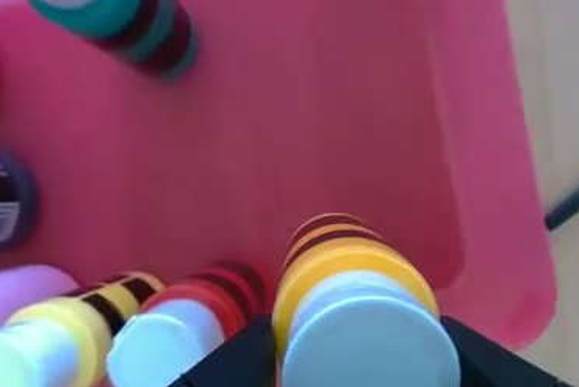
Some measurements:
Question: How far the fingers are from the white cap located at (307, 378) in metres? Number only.
Answer: 0.036

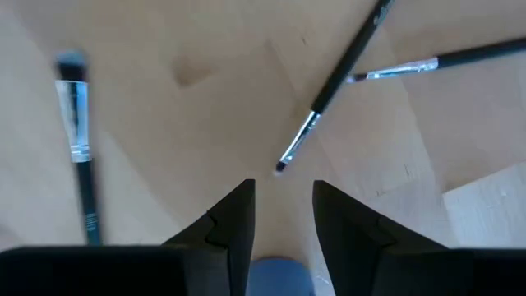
Question: How far the fingers are from the paintbrush located at (334, 86) in metres? Number only.
Answer: 0.053

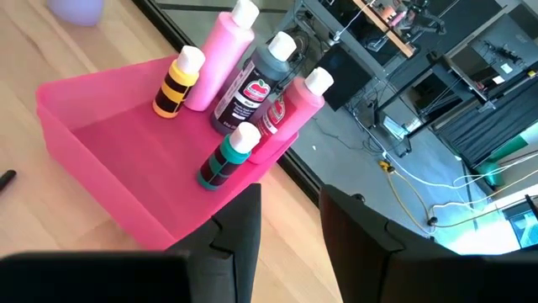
Question: How far the fingers are from the tall pink bottle in metres? Number only.
Answer: 0.275

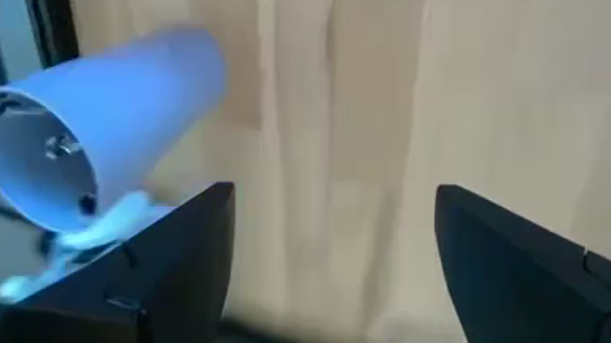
Question: How far the fingers are from the cup located at (97, 135) in metres? Number only.
Answer: 0.142

